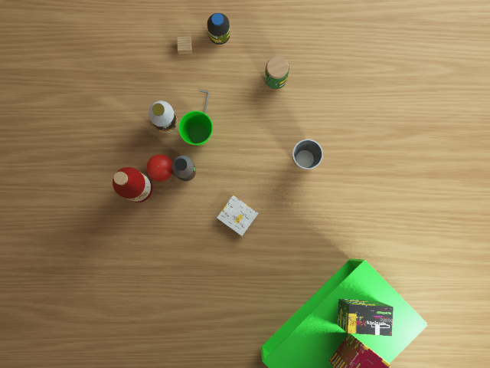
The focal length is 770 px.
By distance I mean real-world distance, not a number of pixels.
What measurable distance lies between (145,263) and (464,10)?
3.644ft

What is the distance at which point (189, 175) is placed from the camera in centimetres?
197.1

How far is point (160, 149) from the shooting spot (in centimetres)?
208.7

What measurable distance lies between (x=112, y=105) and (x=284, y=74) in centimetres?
48.4

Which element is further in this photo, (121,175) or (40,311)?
(40,311)

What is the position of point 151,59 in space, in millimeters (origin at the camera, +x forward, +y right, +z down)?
(2109, -257, -340)

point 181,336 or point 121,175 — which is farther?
point 181,336

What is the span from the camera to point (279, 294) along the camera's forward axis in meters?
2.053

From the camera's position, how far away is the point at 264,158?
2.085 m

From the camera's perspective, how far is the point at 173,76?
2.105 m

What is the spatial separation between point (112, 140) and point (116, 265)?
0.337 meters

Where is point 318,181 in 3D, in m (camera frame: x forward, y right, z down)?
(2.079, 0.197, -0.007)

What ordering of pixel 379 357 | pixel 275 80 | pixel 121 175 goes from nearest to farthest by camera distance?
pixel 379 357 → pixel 121 175 → pixel 275 80

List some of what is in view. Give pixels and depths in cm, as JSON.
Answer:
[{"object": "box", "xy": [237, 215], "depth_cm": 204.5}]

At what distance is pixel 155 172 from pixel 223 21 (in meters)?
0.431

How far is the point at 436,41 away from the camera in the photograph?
6.926 ft

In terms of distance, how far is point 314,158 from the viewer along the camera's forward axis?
2073 mm

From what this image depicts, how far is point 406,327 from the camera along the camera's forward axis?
179.0 cm
